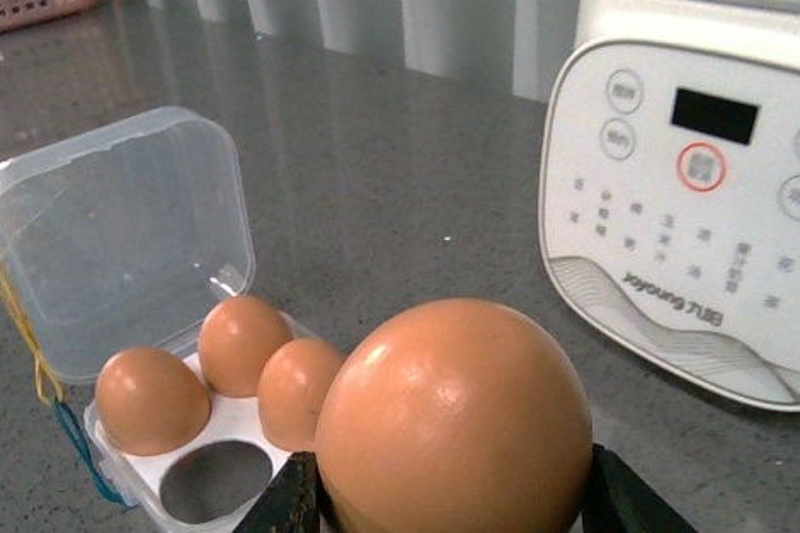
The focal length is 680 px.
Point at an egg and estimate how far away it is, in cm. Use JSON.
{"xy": [455, 426], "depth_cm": 8.6}
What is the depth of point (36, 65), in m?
0.861
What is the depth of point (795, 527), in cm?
24.4
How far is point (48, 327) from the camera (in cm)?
27.2
